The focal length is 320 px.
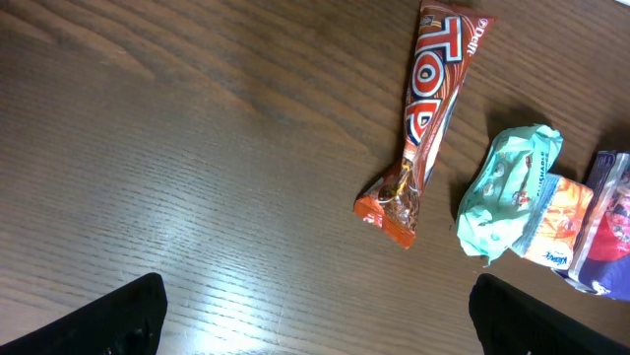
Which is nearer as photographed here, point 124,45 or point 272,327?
point 124,45

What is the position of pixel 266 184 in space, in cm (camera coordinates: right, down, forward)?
(-3.9, 0.5, 23.7)

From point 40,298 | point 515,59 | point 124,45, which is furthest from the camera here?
point 515,59

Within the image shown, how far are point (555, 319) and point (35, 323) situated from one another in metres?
0.31

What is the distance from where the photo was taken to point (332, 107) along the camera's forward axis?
23.4 cm

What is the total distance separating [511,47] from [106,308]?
299 millimetres

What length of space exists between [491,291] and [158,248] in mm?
220

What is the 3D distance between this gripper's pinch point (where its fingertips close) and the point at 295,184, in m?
0.15

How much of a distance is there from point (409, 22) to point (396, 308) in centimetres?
23.4

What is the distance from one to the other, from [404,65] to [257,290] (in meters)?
0.21

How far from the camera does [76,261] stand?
22.2 centimetres

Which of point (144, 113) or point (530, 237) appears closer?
point (144, 113)

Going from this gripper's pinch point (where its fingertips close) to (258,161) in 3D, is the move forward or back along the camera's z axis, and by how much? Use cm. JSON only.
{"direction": "forward", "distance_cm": 13.7}

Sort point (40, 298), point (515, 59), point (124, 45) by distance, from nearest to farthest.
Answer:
point (124, 45) < point (40, 298) < point (515, 59)

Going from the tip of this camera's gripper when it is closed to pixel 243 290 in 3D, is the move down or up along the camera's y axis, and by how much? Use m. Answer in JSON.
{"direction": "down", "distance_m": 0.054}

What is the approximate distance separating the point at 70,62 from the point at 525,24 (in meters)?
0.33

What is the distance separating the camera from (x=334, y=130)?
0.24m

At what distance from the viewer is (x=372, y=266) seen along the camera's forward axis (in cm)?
26.9

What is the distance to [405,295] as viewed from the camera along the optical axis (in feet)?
0.92

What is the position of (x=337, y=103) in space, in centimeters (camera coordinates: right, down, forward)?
(1.3, -5.5, 23.4)

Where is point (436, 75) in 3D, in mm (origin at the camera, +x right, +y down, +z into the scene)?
(78, -68, 211)

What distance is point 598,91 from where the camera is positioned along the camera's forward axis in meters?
0.27

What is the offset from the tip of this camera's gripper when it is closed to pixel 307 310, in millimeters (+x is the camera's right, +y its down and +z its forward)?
(-8, 76, 171)

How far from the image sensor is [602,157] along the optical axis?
0.28 m

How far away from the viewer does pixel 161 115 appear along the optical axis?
0.700 ft

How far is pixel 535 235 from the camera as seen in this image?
252 millimetres
